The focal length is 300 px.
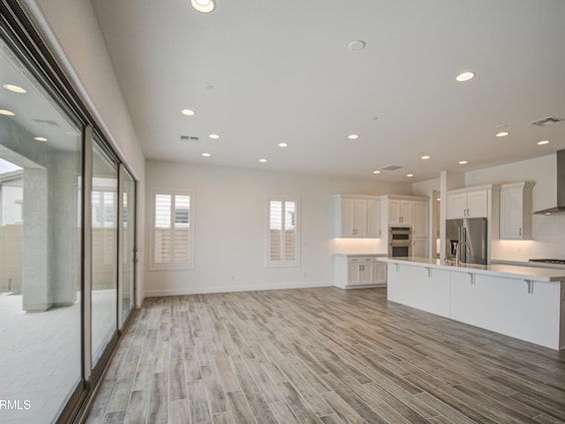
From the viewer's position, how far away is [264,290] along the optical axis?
7385mm

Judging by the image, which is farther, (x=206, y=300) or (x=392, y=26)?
(x=206, y=300)

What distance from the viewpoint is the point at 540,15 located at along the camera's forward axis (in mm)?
2074

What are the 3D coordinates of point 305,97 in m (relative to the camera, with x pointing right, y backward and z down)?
(0.26, -3.43, -1.31)

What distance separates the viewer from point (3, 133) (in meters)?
1.30

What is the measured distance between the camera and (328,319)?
499 cm

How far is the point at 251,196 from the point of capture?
7429 millimetres

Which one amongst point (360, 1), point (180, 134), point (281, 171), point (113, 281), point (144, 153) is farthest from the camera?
point (281, 171)

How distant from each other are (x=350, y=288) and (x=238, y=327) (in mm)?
4038

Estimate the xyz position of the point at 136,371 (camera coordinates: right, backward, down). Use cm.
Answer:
(-148, -305, 162)

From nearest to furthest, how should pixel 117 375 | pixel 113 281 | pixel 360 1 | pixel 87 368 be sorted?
pixel 360 1, pixel 87 368, pixel 117 375, pixel 113 281

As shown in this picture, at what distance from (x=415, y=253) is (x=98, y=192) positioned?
8035 millimetres

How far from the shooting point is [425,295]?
5.57 m

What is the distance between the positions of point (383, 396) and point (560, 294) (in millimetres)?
2897

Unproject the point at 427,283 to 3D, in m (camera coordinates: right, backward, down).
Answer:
(2.67, -5.54, 1.31)

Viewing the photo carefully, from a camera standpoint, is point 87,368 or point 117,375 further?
point 117,375

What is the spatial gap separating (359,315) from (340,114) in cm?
340

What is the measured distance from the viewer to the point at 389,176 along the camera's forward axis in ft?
27.3

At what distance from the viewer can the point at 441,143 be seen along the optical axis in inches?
200

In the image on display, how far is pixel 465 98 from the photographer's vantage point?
3364 millimetres

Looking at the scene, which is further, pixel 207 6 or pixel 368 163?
pixel 368 163

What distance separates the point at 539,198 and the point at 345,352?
5.40 metres

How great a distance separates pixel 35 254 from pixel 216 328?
313 centimetres
